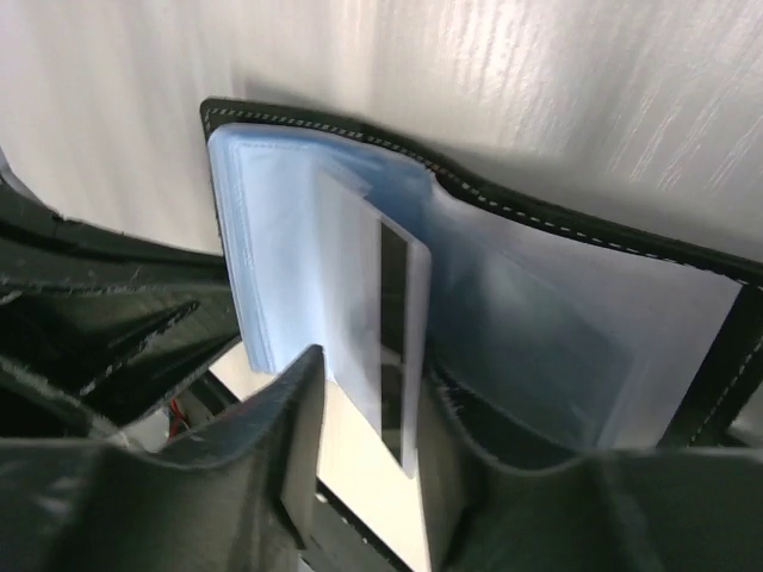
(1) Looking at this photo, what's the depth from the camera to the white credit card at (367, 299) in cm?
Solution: 12.5 cm
